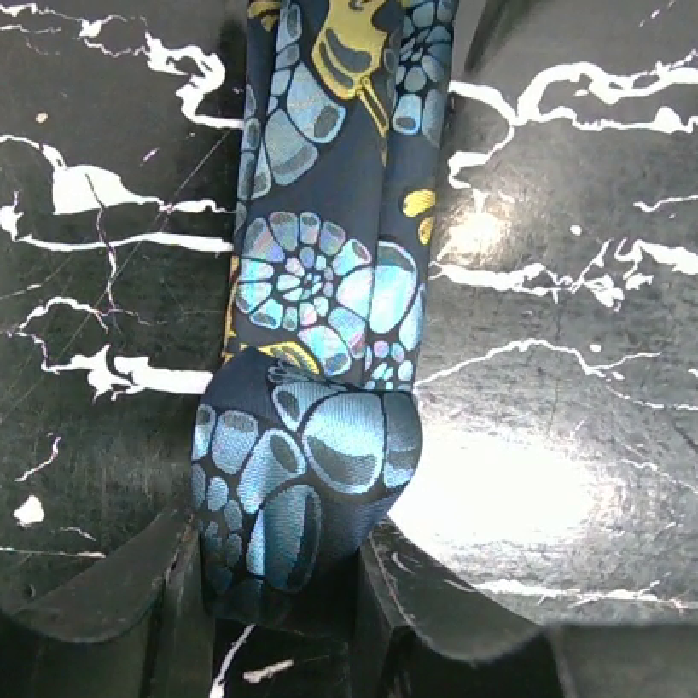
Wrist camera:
Find the distance between the dark blue fabric necktie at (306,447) and the camera. Roughly is fine. Reply in plain English.
Answer:
The distance between the lens and the dark blue fabric necktie is 11 cm.
